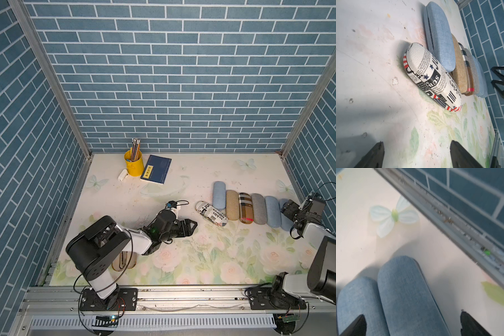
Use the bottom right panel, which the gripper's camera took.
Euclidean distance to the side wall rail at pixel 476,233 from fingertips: 8.1 in.
